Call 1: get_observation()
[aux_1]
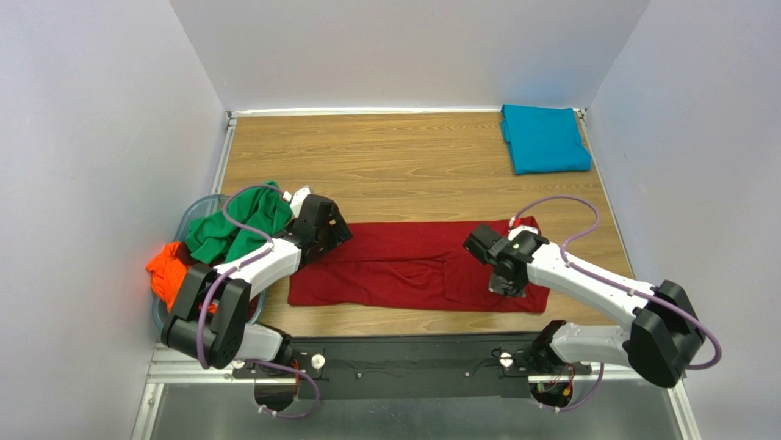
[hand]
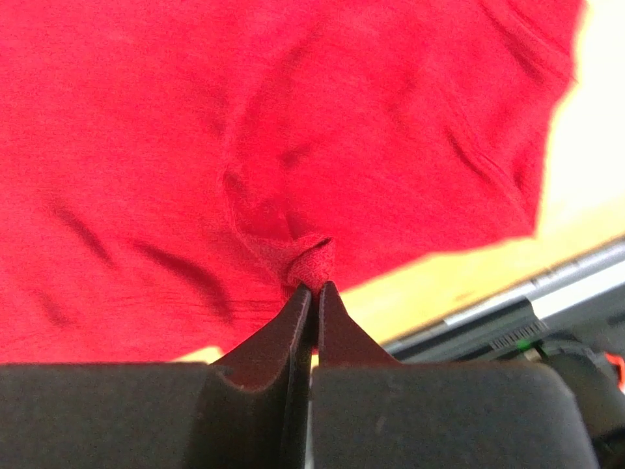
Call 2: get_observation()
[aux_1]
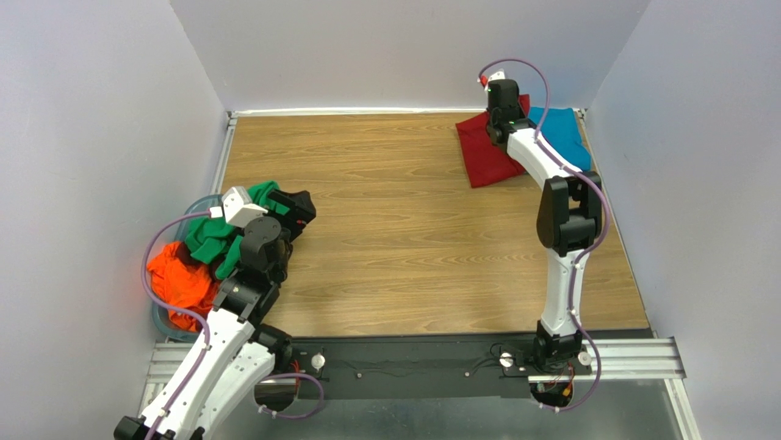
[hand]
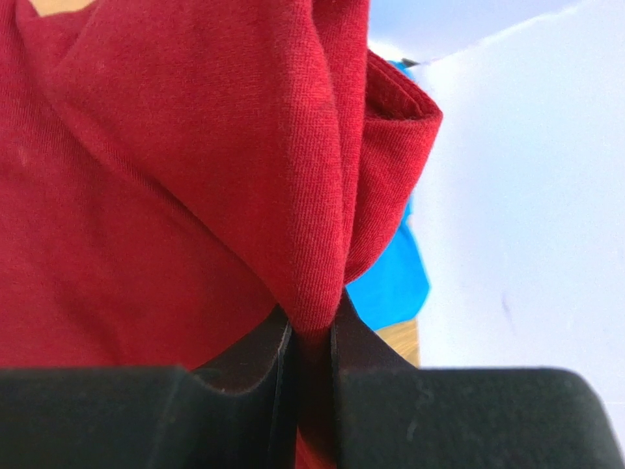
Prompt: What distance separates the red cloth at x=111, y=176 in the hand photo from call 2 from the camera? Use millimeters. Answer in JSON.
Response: {"result_mm": 162}

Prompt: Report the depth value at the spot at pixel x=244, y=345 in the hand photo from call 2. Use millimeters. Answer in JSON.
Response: {"result_mm": 91}

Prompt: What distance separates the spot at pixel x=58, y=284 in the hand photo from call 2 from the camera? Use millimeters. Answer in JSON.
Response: {"result_mm": 174}

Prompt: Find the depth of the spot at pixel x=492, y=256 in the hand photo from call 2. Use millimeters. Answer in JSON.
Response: {"result_mm": 407}

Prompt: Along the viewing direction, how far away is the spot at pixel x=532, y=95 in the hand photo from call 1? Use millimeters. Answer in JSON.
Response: {"result_mm": 153}

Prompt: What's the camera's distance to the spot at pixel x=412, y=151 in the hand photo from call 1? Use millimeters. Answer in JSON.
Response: {"result_mm": 158}

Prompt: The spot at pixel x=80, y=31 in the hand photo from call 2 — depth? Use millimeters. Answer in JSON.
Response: {"result_mm": 155}

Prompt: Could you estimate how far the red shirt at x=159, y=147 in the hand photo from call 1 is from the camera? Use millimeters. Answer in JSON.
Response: {"result_mm": 159}

